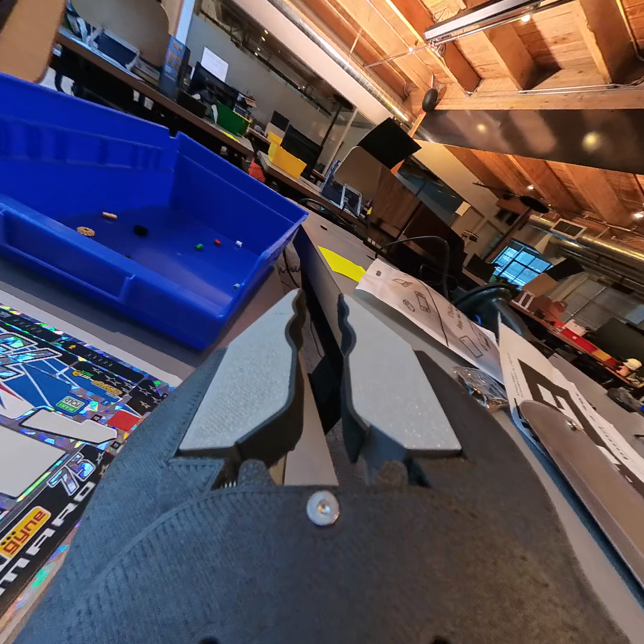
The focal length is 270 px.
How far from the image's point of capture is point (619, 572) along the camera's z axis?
142 mm

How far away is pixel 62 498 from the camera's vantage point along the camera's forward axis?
115mm

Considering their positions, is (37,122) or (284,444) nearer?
(284,444)

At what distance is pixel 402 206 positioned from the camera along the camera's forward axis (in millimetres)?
654

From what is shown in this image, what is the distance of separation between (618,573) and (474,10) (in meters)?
5.017

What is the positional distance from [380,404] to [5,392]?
0.595 ft

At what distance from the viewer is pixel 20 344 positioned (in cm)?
15.3

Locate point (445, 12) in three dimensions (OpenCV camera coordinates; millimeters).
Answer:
(1783, -4459, 3898)

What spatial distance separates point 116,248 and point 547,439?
1.356 ft

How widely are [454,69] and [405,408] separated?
21.872ft

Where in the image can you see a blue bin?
[174, 279]

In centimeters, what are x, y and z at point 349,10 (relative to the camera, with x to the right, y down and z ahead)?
(48.1, -554.1, 481.2)

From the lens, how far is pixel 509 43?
3611 millimetres

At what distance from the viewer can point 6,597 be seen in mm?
90

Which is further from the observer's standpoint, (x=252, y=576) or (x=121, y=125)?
(x=121, y=125)

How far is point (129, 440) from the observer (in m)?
0.065

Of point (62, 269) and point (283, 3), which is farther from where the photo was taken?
point (283, 3)

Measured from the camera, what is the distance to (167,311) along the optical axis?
0.184 meters
